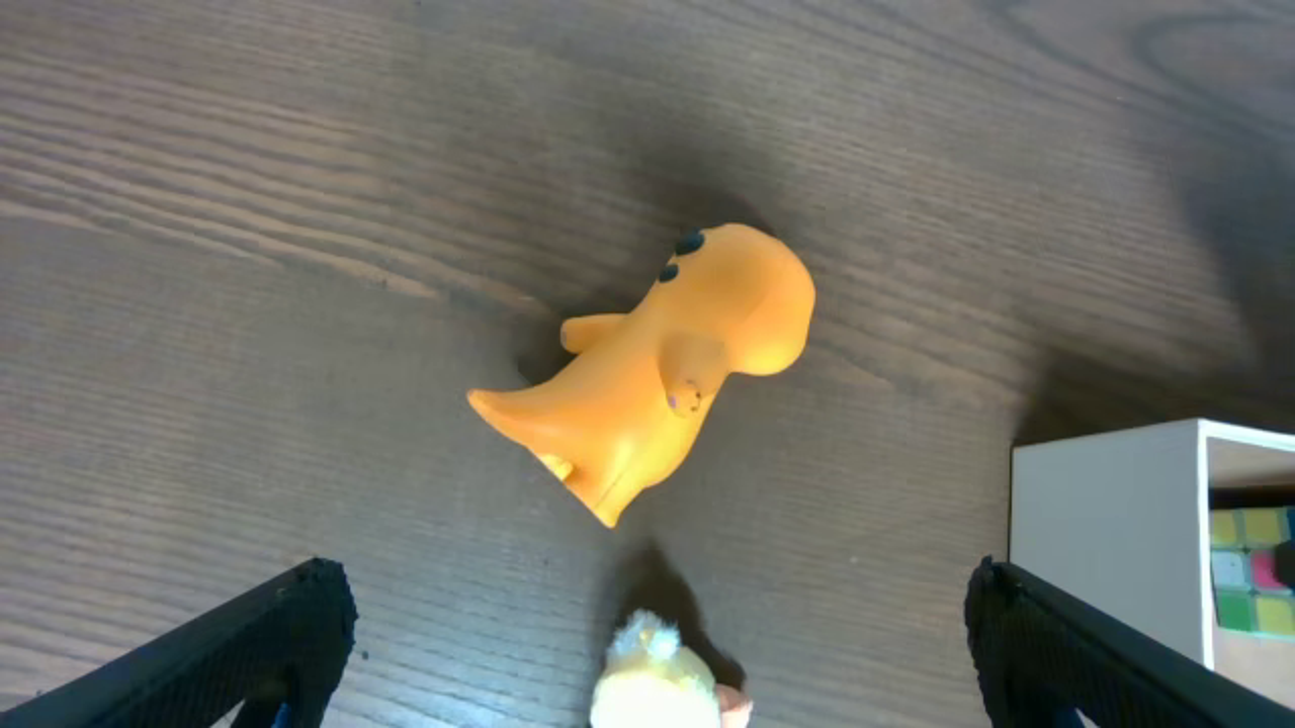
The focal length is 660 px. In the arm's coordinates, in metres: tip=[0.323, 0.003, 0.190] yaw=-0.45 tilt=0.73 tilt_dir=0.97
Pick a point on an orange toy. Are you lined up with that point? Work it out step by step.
Orange toy: pixel (610, 417)
Where the gripper would land if it went straight down: (589, 558)
Gap right in the picture ≈ 0.004 m
Gap up in the picture ≈ 0.051 m
Picture right, in the arm's axes = (cos(yaw), sin(yaw)) = (cos(-0.45), sin(-0.45)) = (0.900, -0.435)
Picture up, in the arm's axes = (-sin(yaw), cos(yaw)) = (0.435, 0.900)
Move = gap right · picture right + gap up · picture up = 0.004 · (0.900, -0.435) + 0.051 · (0.435, 0.900) = (0.026, 0.044) m
New position = tip + move = (0.323, 0.003) + (0.026, 0.044) = (0.349, 0.047) m
Length of the move = √(0.026² + 0.044²) = 0.051 m
Lined up (within 0.02 m)? 0.051 ≥ 0.02, so no
